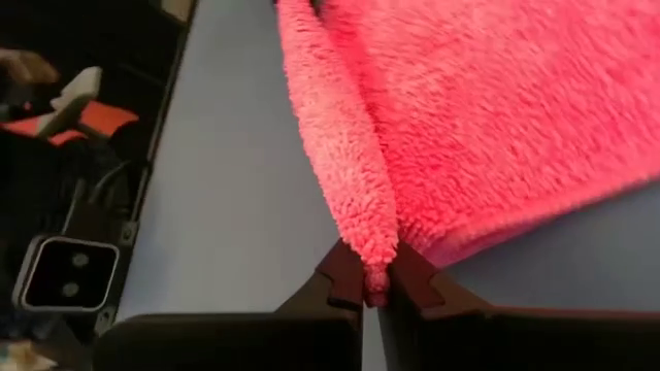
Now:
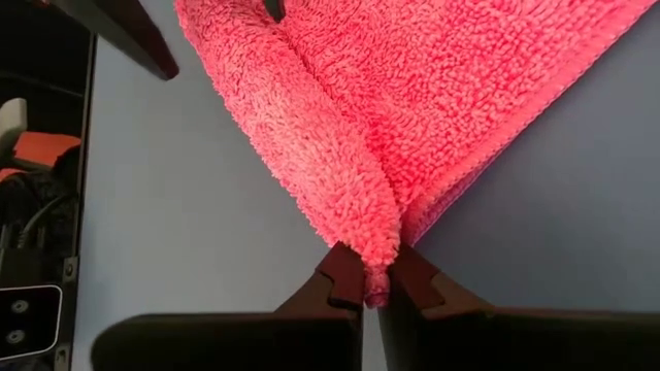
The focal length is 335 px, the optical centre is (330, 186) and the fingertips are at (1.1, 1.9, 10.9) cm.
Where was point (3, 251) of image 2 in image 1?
[74, 202]
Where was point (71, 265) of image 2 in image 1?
[130, 230]
